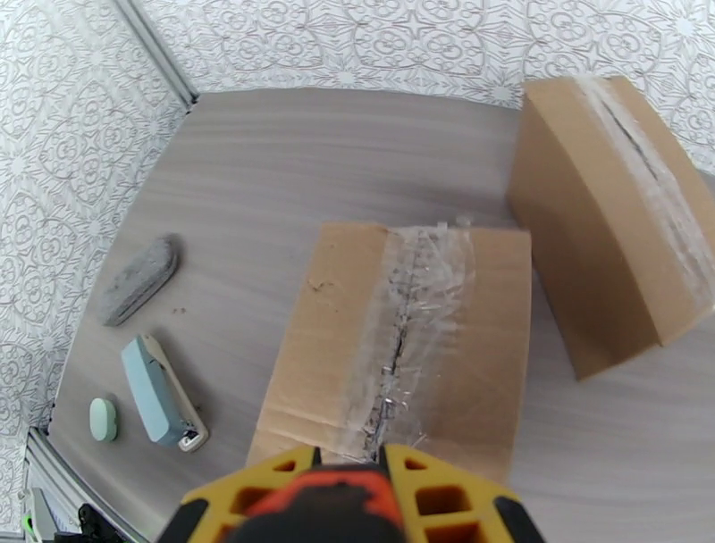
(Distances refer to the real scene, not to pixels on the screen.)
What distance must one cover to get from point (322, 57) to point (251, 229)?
29.6 cm

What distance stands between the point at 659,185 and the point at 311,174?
1.312 feet

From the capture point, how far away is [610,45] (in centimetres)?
30.3

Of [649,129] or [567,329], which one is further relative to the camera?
[567,329]

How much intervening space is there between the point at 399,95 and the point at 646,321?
0.453 m

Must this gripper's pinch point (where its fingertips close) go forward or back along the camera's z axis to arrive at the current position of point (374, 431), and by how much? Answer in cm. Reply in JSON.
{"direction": "forward", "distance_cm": 8.2}

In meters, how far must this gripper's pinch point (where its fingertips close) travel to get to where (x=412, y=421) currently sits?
0.087

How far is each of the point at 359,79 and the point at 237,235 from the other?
31.1 cm

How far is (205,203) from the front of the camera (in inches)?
19.57

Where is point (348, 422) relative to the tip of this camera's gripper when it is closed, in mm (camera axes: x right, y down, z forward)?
(-5, 26, 88)

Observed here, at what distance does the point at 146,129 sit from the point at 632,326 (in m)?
0.774

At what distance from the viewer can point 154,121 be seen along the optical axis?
0.607 meters

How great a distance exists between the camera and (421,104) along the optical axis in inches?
19.14

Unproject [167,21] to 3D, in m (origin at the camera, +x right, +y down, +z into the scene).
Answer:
(-0.328, -0.444, 0.476)

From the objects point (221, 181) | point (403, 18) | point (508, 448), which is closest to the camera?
point (508, 448)

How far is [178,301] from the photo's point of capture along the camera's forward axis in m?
0.441

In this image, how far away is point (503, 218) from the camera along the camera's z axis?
390mm

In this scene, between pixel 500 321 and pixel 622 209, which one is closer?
pixel 500 321

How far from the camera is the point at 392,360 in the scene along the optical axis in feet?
0.612

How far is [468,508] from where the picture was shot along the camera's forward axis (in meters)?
0.057

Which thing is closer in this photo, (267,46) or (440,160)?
(440,160)

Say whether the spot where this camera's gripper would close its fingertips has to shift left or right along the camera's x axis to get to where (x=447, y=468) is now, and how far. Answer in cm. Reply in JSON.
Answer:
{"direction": "right", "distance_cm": 1.9}

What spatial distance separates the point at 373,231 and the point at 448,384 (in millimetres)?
99

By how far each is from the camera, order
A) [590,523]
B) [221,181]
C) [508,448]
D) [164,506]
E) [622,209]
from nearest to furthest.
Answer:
[508,448] < [622,209] < [590,523] < [164,506] < [221,181]

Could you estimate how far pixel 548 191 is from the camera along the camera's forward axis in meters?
0.282

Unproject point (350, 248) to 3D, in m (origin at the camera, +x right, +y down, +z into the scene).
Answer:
(-0.001, -0.014, 0.222)

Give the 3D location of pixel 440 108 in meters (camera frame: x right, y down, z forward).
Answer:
(0.122, -0.229, 0.476)
